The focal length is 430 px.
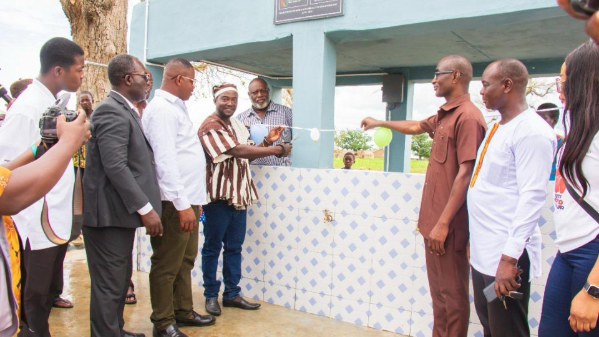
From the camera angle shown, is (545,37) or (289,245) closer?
(289,245)

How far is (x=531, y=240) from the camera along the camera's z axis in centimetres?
229

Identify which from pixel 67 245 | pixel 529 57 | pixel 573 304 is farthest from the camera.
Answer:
pixel 529 57

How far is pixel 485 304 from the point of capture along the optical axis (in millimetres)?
2545

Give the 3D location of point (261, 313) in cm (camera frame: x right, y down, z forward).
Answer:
(-36, 134, 397)

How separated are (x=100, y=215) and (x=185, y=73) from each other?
49.8 inches

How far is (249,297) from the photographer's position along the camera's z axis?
4.34 m

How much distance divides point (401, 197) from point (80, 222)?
2.35 meters

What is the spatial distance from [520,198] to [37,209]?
2849 mm

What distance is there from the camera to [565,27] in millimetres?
4398

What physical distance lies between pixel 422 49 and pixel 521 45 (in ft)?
3.84

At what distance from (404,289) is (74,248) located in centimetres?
491

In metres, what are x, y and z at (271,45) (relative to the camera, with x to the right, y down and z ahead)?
(-0.30, -1.32, 4.59)

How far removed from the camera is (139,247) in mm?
5230

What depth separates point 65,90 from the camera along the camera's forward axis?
2959 millimetres

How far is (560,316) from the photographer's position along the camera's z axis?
6.13ft

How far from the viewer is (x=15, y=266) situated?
5.30 ft

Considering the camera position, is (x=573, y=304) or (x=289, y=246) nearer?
(x=573, y=304)

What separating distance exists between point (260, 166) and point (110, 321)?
1950mm

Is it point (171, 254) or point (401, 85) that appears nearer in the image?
point (171, 254)

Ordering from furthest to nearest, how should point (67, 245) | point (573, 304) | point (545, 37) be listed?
point (545, 37)
point (67, 245)
point (573, 304)

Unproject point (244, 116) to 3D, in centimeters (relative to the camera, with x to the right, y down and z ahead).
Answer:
(-66, -62, 510)

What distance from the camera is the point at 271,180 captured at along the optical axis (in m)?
4.19
